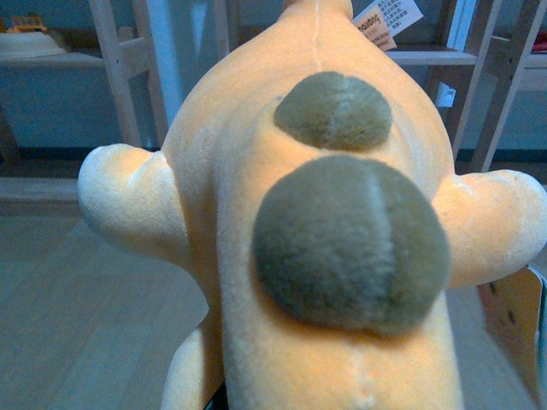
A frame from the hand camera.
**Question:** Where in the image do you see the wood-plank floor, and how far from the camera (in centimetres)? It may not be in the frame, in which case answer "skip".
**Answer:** (77, 324), 75 centimetres

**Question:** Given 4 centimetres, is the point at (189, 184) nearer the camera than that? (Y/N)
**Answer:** N

